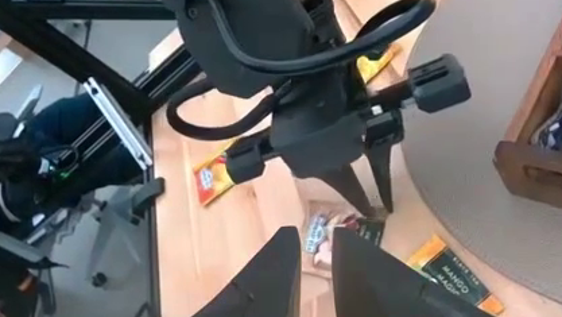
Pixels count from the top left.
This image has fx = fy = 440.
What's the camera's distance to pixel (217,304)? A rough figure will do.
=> 7cm
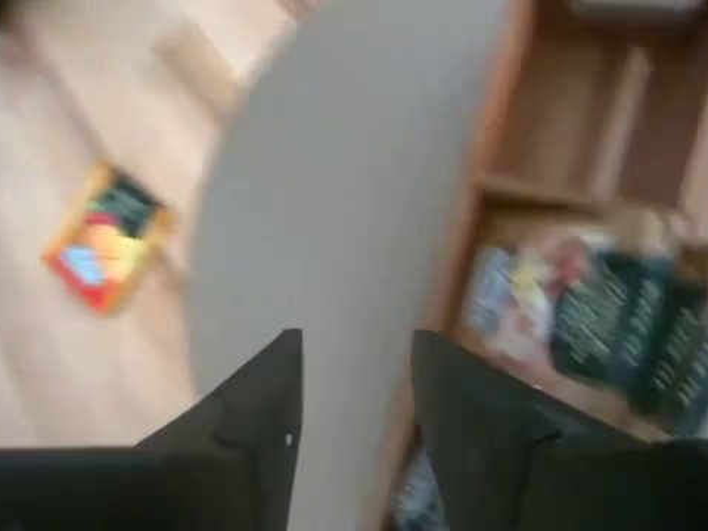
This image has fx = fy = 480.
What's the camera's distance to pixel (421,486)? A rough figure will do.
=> 18cm
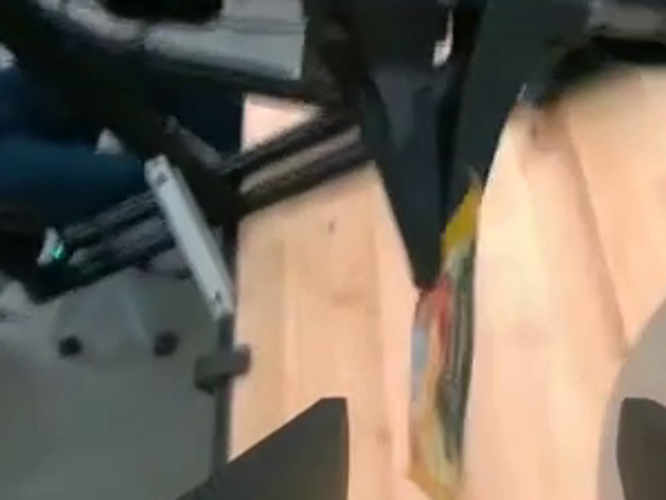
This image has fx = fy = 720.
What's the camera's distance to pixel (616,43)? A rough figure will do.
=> 23cm
